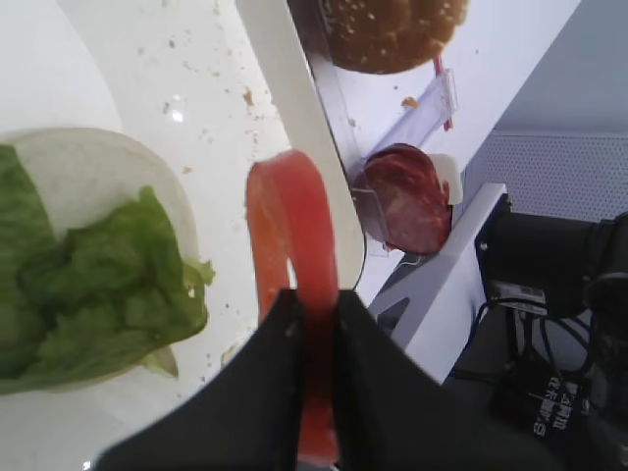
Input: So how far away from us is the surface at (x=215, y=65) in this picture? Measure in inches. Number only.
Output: 8.8
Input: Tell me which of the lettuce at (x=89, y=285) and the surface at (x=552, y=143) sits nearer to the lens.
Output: lettuce at (x=89, y=285)
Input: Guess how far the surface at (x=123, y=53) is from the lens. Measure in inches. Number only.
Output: 7.4
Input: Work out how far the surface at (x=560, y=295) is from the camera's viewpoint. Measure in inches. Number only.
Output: 17.1
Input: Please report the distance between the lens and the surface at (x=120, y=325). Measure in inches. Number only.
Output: 6.5
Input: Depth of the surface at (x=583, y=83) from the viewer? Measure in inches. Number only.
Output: 54.2
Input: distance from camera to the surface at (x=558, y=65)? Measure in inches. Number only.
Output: 55.4
